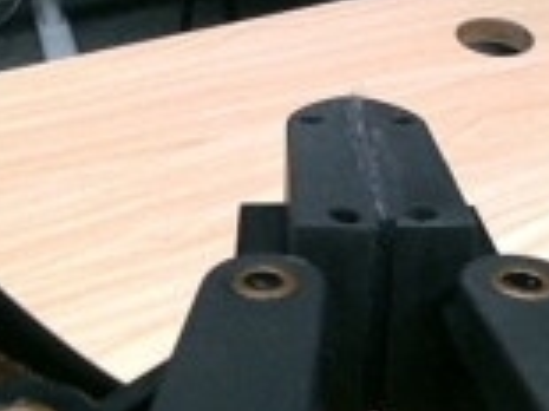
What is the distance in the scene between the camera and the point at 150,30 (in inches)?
68.78

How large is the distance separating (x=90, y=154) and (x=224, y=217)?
0.287ft

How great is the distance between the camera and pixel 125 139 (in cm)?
41.4

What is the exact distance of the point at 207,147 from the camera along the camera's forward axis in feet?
1.338

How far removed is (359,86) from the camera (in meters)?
0.448

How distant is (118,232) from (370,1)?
266mm

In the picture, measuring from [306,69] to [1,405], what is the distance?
417 mm

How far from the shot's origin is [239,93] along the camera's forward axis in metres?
0.445

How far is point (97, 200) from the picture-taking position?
1.238 feet

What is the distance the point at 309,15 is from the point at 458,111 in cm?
13.8

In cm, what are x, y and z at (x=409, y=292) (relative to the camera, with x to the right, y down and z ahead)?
(1.4, 0.9, 8.2)

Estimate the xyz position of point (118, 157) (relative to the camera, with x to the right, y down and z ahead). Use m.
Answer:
(-0.081, -0.025, 0.402)

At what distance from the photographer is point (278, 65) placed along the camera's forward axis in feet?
1.529

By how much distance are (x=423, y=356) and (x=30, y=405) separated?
0.139ft

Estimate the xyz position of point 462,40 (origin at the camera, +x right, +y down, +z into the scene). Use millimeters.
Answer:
(124, -109, 499)

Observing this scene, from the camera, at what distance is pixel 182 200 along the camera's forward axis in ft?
1.235

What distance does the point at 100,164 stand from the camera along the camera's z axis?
1.303 feet
